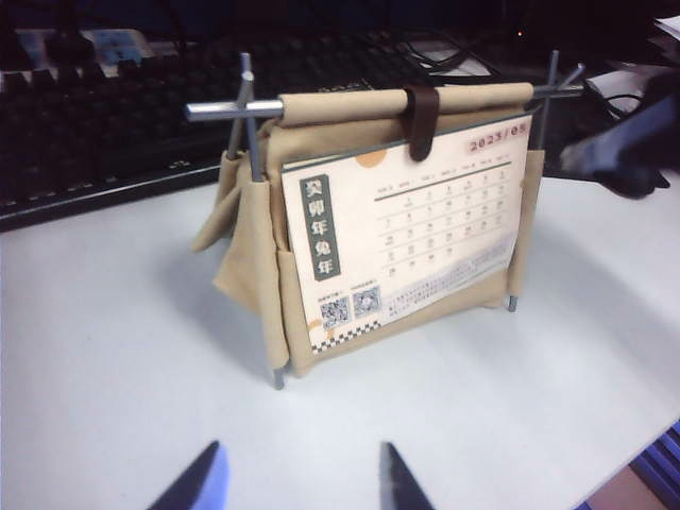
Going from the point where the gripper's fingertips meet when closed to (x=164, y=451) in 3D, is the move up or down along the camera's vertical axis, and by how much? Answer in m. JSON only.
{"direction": "down", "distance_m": 0.062}

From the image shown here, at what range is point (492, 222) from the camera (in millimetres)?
317

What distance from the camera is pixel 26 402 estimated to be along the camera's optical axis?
253mm

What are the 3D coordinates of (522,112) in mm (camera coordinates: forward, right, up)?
(297, 106, 89)

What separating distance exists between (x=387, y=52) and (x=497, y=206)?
0.296m

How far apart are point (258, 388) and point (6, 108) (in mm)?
281

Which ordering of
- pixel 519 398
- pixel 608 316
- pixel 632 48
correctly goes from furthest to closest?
pixel 632 48 > pixel 608 316 > pixel 519 398

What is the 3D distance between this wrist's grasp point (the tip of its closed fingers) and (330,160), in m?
0.174

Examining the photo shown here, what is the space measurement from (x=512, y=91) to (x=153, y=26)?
41.5 centimetres

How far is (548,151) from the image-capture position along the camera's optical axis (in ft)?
1.750

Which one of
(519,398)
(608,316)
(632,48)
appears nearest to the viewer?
(519,398)

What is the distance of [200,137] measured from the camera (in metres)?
0.383

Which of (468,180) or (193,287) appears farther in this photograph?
(193,287)

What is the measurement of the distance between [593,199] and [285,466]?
41.2cm

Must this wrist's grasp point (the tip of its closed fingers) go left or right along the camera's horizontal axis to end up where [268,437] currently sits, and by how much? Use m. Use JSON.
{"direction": "left", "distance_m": 0.035}

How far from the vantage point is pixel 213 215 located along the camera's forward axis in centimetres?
27.7

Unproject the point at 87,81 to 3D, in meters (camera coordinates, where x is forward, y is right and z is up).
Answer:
(0.395, -0.213, 0.143)

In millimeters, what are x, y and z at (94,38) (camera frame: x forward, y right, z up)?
(457, -241, 206)

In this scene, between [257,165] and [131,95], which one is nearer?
[257,165]

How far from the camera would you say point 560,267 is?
0.413 meters

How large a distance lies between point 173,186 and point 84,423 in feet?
0.624

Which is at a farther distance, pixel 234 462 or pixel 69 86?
pixel 69 86

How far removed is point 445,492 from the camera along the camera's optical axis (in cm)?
26.1

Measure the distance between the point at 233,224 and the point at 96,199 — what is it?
13.4cm

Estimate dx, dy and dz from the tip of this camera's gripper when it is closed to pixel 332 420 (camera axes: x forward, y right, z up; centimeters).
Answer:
(18.3, -0.1, -5.6)

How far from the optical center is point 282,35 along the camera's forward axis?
55.6 centimetres

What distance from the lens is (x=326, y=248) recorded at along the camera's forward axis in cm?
26.4
